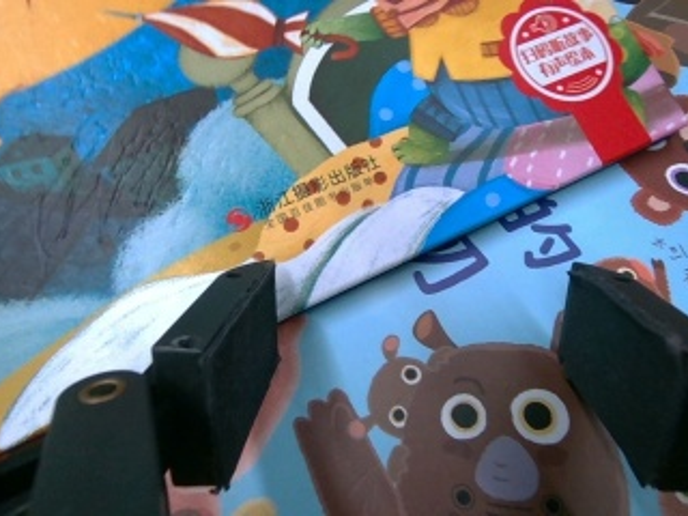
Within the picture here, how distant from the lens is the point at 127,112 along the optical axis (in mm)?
112

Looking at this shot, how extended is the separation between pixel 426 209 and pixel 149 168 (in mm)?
65

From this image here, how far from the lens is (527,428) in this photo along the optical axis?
95 millimetres

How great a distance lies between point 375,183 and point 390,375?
0.140 feet

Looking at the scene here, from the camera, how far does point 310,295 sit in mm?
109

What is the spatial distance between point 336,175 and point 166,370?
58mm

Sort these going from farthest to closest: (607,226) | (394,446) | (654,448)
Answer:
(607,226) → (394,446) → (654,448)

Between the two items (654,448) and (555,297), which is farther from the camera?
(555,297)

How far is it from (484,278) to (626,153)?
2.22 inches

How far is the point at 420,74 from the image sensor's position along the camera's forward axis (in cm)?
11.7

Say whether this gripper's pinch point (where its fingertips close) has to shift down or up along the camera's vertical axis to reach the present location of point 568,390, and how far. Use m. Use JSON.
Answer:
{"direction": "down", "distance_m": 0.022}

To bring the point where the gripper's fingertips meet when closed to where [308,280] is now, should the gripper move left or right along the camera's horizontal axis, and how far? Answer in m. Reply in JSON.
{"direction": "left", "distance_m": 0.024}

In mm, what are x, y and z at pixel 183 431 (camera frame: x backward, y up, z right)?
(-63, -23, -21)

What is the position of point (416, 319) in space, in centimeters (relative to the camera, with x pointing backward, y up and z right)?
(-10.9, -1.4, 1.7)

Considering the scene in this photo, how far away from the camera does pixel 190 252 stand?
0.331ft

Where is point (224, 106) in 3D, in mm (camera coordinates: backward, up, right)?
(-112, 36, -28)

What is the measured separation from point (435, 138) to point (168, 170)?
0.061 meters

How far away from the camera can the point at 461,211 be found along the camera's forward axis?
117 millimetres

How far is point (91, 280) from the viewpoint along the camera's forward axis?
98mm

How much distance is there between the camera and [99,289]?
0.097m

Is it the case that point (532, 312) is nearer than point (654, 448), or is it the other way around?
point (654, 448)

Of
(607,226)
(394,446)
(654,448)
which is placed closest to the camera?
(654,448)

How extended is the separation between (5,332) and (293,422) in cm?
5.8

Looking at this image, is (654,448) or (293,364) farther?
(293,364)

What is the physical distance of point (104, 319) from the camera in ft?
0.308

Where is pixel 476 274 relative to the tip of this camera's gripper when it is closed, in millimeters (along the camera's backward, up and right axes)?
(-2, 2, 17)

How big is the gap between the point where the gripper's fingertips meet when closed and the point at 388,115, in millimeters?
41
